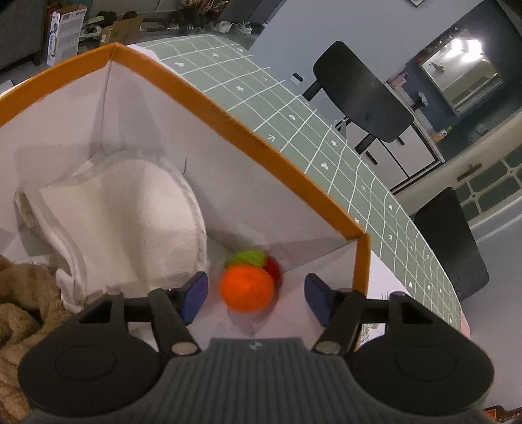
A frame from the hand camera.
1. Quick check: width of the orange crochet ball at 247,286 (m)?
0.038
